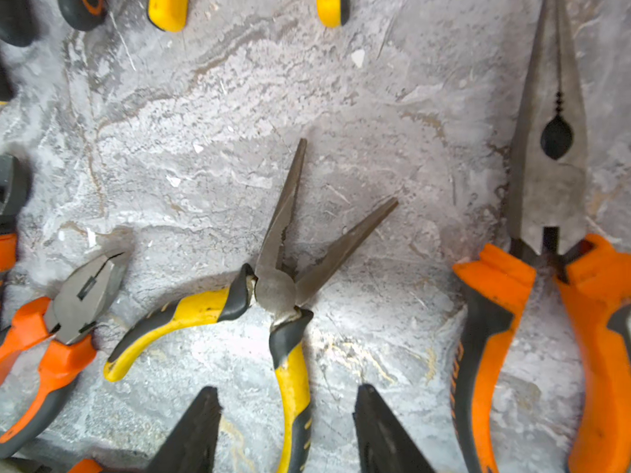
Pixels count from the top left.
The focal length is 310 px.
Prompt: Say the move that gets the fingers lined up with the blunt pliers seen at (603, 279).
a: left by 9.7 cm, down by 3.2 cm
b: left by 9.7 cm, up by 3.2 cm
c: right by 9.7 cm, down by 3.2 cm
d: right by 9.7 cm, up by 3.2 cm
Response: d

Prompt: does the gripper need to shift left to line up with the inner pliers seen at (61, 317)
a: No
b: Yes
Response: b

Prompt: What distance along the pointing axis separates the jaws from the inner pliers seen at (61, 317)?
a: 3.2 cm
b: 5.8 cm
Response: b

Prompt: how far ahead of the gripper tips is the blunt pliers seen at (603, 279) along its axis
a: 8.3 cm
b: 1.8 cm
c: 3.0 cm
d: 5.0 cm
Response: b

